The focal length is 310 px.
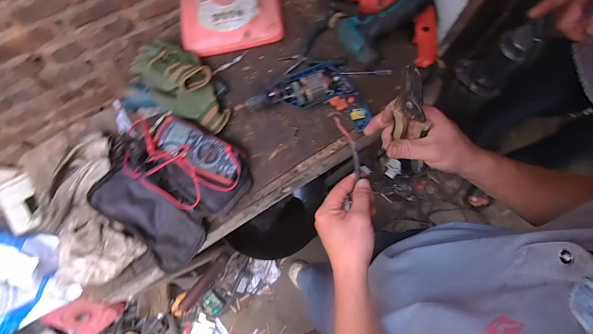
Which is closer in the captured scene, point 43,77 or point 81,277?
point 81,277

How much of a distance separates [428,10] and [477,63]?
99.1 centimetres

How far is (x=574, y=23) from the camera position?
385 mm

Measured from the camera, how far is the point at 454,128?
381 millimetres

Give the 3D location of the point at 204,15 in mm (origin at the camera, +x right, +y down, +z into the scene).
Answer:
(-208, -341, 703)

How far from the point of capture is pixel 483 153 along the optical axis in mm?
389

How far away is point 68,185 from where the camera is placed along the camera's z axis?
1.995ft

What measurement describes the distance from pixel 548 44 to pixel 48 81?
1.456 meters

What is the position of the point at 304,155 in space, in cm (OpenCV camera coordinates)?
(1.7, -2.4, 67.5)

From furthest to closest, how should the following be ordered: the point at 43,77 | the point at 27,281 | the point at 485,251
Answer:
the point at 27,281, the point at 43,77, the point at 485,251

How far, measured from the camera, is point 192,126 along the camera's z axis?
25.59 inches

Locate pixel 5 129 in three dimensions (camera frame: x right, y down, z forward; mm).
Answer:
(-855, -111, 914)

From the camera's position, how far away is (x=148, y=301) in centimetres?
117.6

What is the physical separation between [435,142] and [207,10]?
58.7 cm

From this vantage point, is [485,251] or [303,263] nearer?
[485,251]

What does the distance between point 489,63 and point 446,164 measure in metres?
1.340

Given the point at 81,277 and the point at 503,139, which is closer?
the point at 81,277

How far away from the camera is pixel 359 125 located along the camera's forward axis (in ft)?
2.210

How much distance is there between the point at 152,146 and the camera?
2.018ft

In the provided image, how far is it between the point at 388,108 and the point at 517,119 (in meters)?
0.821

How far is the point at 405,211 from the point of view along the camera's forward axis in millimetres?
1451

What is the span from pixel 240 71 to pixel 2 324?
107.7cm

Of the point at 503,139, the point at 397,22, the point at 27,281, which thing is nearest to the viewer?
the point at 397,22
